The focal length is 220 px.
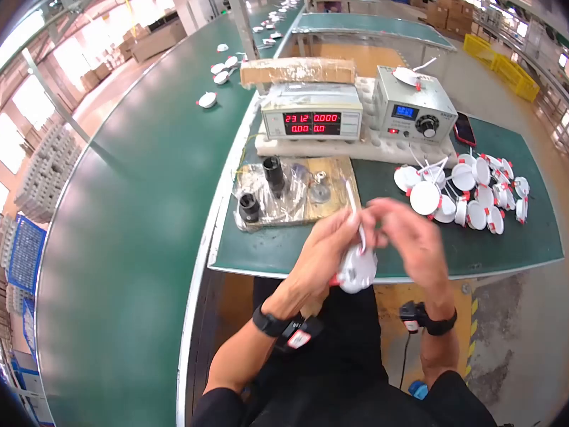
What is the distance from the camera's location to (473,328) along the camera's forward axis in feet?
2.740

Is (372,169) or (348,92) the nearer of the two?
(348,92)

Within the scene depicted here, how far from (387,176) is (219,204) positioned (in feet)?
1.395

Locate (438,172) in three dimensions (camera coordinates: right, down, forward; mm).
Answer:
(364, -96, 418)

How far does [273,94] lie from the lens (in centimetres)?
44.5

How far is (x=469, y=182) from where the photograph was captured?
1.337 ft

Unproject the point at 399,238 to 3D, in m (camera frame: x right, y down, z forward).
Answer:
(0.140, 0.031, 0.239)

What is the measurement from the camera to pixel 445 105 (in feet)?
1.190

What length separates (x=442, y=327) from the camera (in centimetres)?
24.8

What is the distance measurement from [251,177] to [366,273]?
341 mm

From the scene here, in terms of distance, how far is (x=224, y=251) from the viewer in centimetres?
47.0

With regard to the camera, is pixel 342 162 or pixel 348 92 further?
pixel 342 162

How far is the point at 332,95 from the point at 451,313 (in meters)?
0.475

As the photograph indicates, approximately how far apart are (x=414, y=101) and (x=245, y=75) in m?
0.426

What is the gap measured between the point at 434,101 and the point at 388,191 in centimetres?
25.8

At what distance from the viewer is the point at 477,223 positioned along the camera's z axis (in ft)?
1.203

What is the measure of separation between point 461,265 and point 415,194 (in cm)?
20.4

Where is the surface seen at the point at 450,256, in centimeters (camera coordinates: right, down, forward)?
(37.2, 9.9, 38.2)

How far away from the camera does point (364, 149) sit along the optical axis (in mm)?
494

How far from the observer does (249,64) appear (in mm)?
477

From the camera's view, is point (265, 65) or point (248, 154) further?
point (248, 154)
